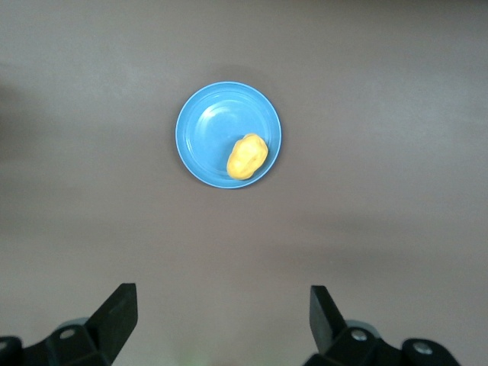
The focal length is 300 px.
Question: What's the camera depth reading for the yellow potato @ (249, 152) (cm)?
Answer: 53.2

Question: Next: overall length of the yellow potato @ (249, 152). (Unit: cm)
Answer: 8.8

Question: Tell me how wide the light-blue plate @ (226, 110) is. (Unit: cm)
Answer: 20.0

